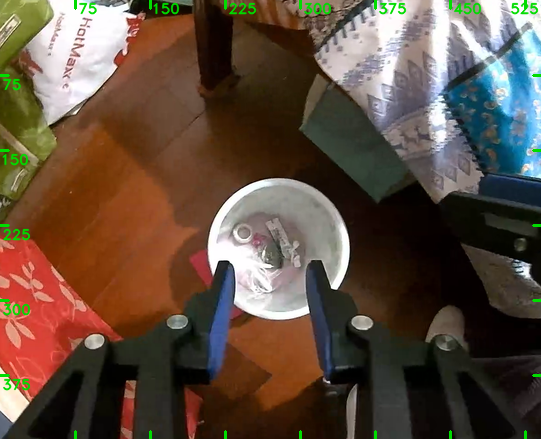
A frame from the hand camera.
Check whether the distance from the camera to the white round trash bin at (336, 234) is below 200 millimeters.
No.
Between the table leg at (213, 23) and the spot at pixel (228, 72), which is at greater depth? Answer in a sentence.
When the table leg at (213, 23) and the spot at pixel (228, 72) are compared by camera distance, the farther is the spot at pixel (228, 72).
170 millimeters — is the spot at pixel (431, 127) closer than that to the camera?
No.
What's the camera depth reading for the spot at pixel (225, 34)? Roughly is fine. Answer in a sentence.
The distance between the lens and the spot at pixel (225, 34) is 430 millimeters.
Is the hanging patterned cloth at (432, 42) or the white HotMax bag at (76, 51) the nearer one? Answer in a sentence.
Depth-wise, of the hanging patterned cloth at (432, 42) and the white HotMax bag at (76, 51), the nearer is the hanging patterned cloth.
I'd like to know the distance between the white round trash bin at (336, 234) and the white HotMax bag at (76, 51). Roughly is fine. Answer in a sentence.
Between the white round trash bin at (336, 234) and the white HotMax bag at (76, 51), the distance is 648 millimeters.
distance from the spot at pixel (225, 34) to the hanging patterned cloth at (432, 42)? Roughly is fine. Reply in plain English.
Straight-line distance, the spot at pixel (225, 34) to the hanging patterned cloth at (432, 42): 390 millimeters.
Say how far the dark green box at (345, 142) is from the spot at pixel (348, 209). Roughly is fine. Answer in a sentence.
Taking depth into account, the dark green box at (345, 142) and the spot at pixel (348, 209) are 145 millimeters apart.
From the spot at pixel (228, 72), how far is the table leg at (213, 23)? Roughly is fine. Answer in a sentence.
Between the spot at pixel (228, 72) and the table leg at (213, 23), the distance is 184 millimeters.
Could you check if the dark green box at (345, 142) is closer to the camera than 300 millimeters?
No.
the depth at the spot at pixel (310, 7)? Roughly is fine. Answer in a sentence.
The distance from the camera to the spot at pixel (310, 7) comes out to 203 millimeters.
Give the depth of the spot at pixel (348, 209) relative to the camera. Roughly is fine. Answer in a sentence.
The distance from the camera to the spot at pixel (348, 209) comes out to 591 millimeters.
